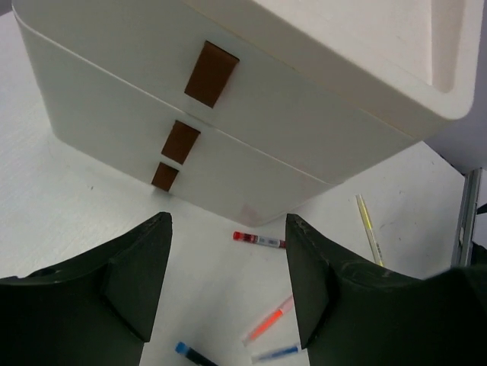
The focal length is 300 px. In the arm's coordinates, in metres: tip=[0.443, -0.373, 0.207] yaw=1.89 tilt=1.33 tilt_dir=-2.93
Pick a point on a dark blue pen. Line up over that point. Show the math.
Dark blue pen: pixel (183, 350)
Going straight down, the gripper lands at: (163, 272)
Error right in the image: about 0.026 m
Error up in the image: about -0.073 m
Image right, in the arm's axes = (cos(yaw), sin(yaw)) = (cos(1.89), sin(1.89)) = (-0.314, 0.949)
Image up, in the arm's axes = (-sin(yaw), cos(yaw)) = (-0.949, -0.314)
Move = error right * image right + error up * image up = 0.026 * (-0.314, 0.949) + (-0.073) * (-0.949, -0.314) = (0.061, 0.048) m
New position = tip + move = (0.443, -0.373) + (0.061, 0.048) = (0.504, -0.325) m
Length of the move = sqrt(0.061^2 + 0.048^2) = 0.078 m
Lined up to begin with (within 0.02 m)? 0.078 >= 0.02, so no
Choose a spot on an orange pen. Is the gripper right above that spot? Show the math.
Orange pen: pixel (254, 333)
Going straight down, the gripper lands at: (163, 272)
Error right in the image: about 0.104 m
Error up in the image: about -0.059 m
Image right, in the arm's axes = (cos(yaw), sin(yaw)) = (cos(1.89), sin(1.89)) = (-0.314, 0.949)
Image up, in the arm's axes = (-sin(yaw), cos(yaw)) = (-0.949, -0.314)
Move = error right * image right + error up * image up = 0.104 * (-0.314, 0.949) + (-0.059) * (-0.949, -0.314) = (0.023, 0.117) m
New position = tip + move = (0.443, -0.373) + (0.023, 0.117) = (0.466, -0.256) m
Length of the move = sqrt(0.023^2 + 0.117^2) = 0.119 m
Lined up (within 0.02 m)? 0.119 >= 0.02, so no
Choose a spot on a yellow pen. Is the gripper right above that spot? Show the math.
Yellow pen: pixel (366, 217)
Going straight down, the gripper lands at: (163, 272)
Error right in the image: about 0.287 m
Error up in the image: about 0.093 m
Image right, in the arm's axes = (cos(yaw), sin(yaw)) = (cos(1.89), sin(1.89)) = (-0.314, 0.949)
Image up, in the arm's axes = (-sin(yaw), cos(yaw)) = (-0.949, -0.314)
Move = error right * image right + error up * image up = 0.287 * (-0.314, 0.949) + 0.093 * (-0.949, -0.314) = (-0.178, 0.243) m
New position = tip + move = (0.443, -0.373) + (-0.178, 0.243) = (0.265, -0.130) m
Length of the move = sqrt((-0.178)^2 + 0.243^2) = 0.301 m
Lined up (within 0.02 m)? 0.301 >= 0.02, so no
